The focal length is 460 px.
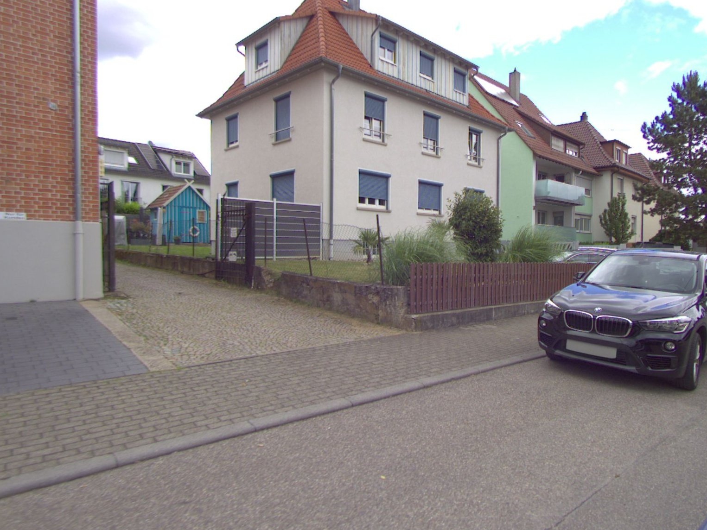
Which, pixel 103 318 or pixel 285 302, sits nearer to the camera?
pixel 103 318

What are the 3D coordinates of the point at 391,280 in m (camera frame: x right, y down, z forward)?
(0.72, 0.28, 8.79)

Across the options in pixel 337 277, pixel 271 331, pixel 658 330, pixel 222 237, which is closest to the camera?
pixel 658 330

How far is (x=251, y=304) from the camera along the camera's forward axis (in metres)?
9.76

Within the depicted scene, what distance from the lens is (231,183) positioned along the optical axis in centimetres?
2096

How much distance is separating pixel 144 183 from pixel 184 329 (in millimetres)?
40995

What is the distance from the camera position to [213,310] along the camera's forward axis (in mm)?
8871

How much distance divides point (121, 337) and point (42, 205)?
4072mm

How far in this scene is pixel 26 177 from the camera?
866cm

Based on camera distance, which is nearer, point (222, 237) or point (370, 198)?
point (222, 237)

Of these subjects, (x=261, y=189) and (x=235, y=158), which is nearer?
(x=261, y=189)

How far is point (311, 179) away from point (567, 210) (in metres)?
23.9

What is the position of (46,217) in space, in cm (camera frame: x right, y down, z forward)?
(-570, -85, 889)

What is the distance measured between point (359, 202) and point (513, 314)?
8.72 m

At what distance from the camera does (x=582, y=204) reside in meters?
33.6

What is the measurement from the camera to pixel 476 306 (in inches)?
352

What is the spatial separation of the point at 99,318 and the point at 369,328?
4.31 meters

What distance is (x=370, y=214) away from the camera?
684 inches

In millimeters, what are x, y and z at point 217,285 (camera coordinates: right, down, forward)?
(-3501, 508, 12120)

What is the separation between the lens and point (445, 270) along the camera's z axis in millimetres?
8421

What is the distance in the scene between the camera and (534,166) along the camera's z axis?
93.0 ft

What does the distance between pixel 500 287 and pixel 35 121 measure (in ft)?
31.2

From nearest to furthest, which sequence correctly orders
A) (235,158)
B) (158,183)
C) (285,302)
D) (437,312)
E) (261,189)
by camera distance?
1. (437,312)
2. (285,302)
3. (261,189)
4. (235,158)
5. (158,183)
